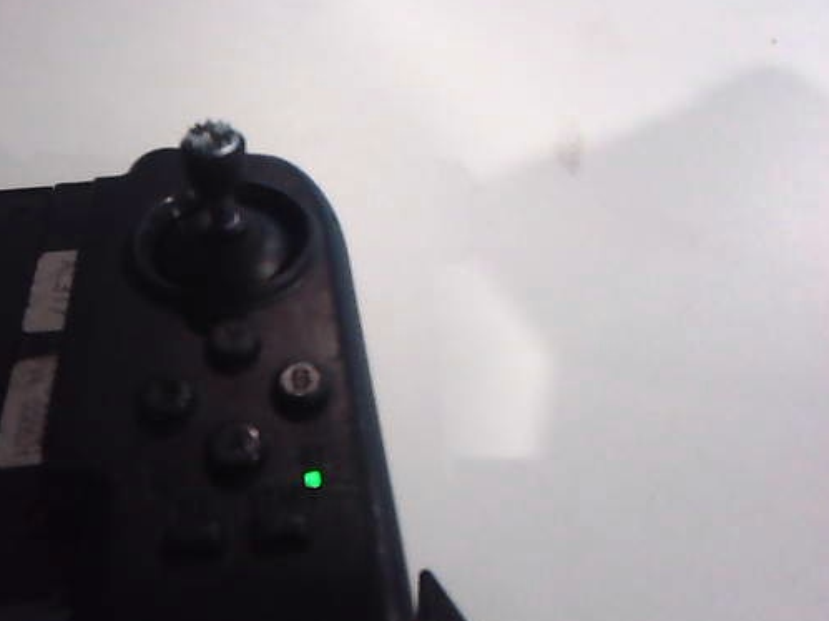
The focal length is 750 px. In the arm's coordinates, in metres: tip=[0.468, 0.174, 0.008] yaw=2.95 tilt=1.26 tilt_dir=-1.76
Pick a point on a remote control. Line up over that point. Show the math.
Remote control: pixel (117, 437)
Spot straight below the gripper: (253, 578)
Offset right in the image: about -0.018 m
Offset up in the image: about 0.013 m
Image right, in the arm's axes = (cos(yaw), sin(yaw)) = (cos(2.95), sin(2.95)) = (-0.982, 0.190)
Image up, in the arm's axes = (-sin(yaw), cos(yaw)) = (-0.190, -0.982)
Move = offset right * image right + offset up * image up = -0.018 * (-0.982, 0.190) + 0.013 * (-0.190, -0.982) = (0.015, -0.016) m
New position = tip + move = (0.468, 0.174) + (0.015, -0.016) = (0.483, 0.158) m
Length of the move = sqrt(0.015^2 + (-0.016)^2) = 0.022 m
Lined up before moving (within 0.02 m)? 0.022 >= 0.02, so no
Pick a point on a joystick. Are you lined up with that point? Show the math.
Joystick: pixel (213, 161)
Spot straight below the gripper: (253, 578)
Offset right in the image: about -0.007 m
Offset up in the image: about 0.048 m
Image right, in the arm's axes = (cos(yaw), sin(yaw)) = (cos(2.95), sin(2.95)) = (-0.982, 0.190)
Image up, in the arm's axes = (-sin(yaw), cos(yaw)) = (-0.190, -0.982)
Move = offset right * image right + offset up * image up = -0.007 * (-0.982, 0.190) + 0.048 * (-0.190, -0.982) = (-0.002, -0.048) m
New position = tip + move = (0.468, 0.174) + (-0.002, -0.048) = (0.466, 0.126) m
Length of the move = sqrt((-0.002)^2 + (-0.048)^2) = 0.048 m
Lined up (within 0.02 m)? 0.048 >= 0.02, so no
